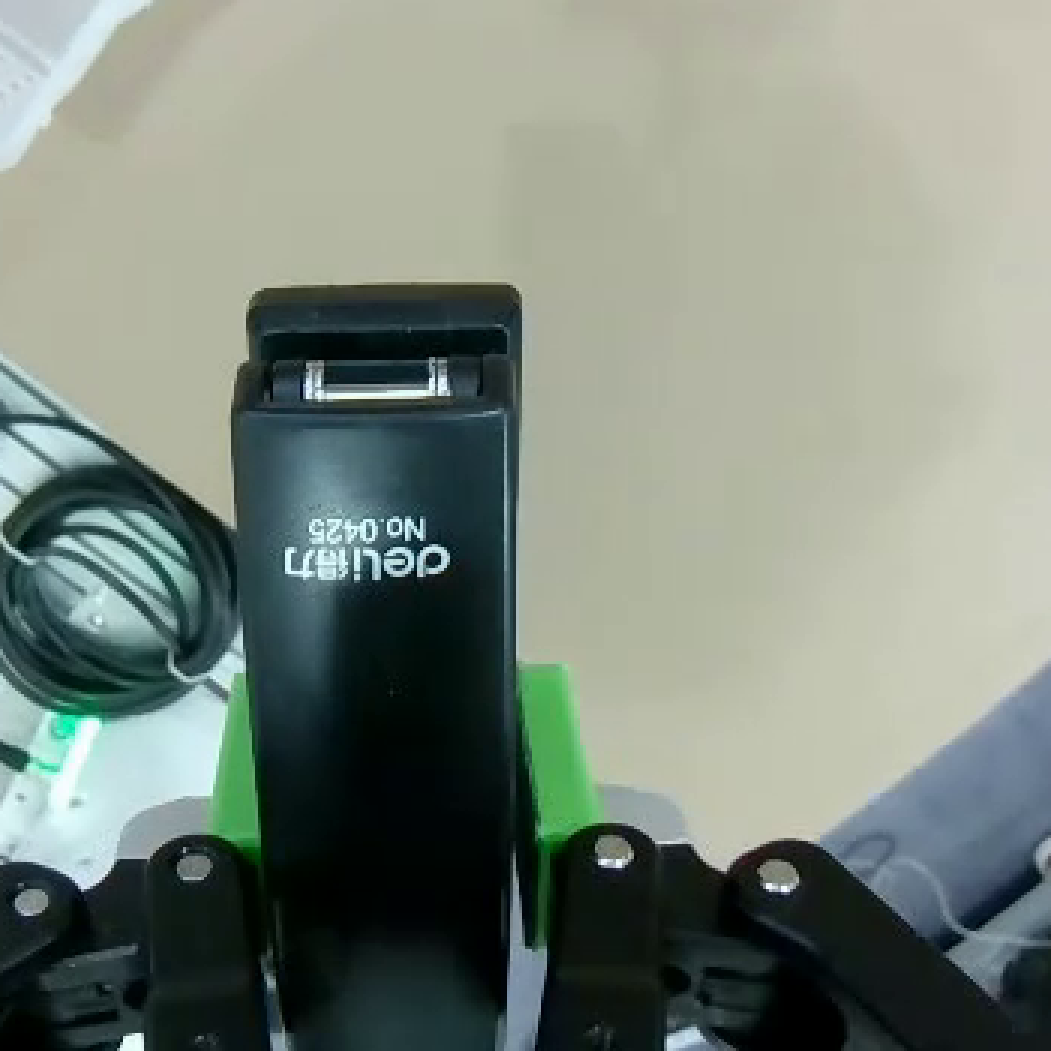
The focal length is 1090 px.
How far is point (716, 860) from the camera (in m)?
0.53
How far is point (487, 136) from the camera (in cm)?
37.1
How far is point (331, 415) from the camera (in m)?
0.10
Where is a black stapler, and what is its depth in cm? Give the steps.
Position in the image: (379, 713)
Edge pixels: (251, 694), (521, 686)
Size in pixels = sqrt((521 - 251)^2 + (694 - 686)^2) = 270 px
True size: about 2.6 cm
Distance from the camera = focal length * true size / size in pixels = 1090 * 2.6 / 270 = 10.5 cm
